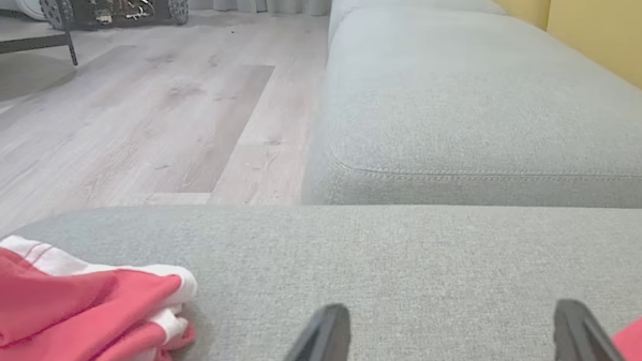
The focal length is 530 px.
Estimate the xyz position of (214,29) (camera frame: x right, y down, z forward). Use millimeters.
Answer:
(-528, -779, 3125)

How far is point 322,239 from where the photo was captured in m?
0.37

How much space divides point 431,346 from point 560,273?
110mm

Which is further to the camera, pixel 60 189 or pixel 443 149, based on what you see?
pixel 60 189

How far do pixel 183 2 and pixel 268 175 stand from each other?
7.213ft

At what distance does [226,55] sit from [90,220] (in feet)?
7.37

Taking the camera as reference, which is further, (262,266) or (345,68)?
(345,68)

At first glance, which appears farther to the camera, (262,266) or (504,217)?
(504,217)

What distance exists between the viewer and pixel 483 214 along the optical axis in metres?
0.40

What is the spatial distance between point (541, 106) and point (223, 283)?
51.8 centimetres

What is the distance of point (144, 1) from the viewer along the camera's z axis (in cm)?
313.6

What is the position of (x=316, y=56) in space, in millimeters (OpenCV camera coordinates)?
(-3, -562, 2600)

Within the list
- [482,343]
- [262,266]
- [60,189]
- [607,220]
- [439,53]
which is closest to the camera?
[482,343]

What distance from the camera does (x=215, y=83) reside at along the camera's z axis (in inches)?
84.88

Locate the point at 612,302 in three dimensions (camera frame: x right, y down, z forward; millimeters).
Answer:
(166, 68, 269)

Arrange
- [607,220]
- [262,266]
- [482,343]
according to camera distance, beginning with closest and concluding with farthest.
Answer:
[482,343]
[262,266]
[607,220]

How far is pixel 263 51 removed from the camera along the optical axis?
2.65 m

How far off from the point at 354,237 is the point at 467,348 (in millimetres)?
140

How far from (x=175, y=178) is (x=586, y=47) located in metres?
1.02

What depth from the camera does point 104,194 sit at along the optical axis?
1315 mm

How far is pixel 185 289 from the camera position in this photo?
0.901 ft

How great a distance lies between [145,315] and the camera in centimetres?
25.1

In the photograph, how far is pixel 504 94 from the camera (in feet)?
2.33
